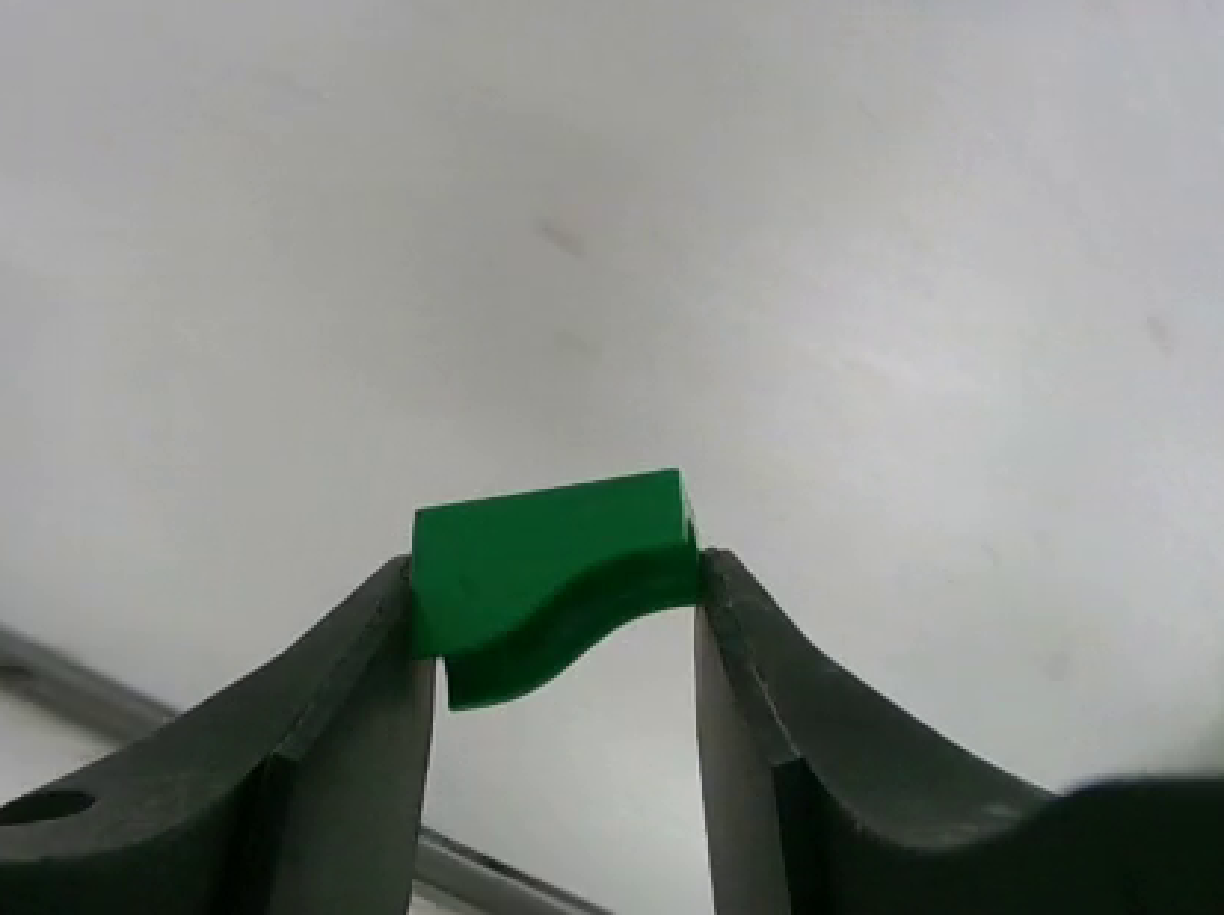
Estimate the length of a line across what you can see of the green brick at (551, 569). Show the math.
True span ≈ 2.1 cm
Endpoints: (539, 492), (567, 667)
Apparent span = √((567 - 539)² + (667 - 492)²) = 177 px
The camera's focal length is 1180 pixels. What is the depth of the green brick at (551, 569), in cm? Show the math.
Distance from the camera = focal length × true span / apparent span = 1180 × 2.1 / 177 = 14.0 cm
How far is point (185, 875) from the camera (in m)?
0.061
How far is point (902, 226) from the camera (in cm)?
23.1
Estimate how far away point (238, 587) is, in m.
0.332
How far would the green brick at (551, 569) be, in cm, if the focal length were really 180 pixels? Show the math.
Distance from the camera = focal length × true span / apparent span = 180 × 2.1 / 177 = 2.1 cm
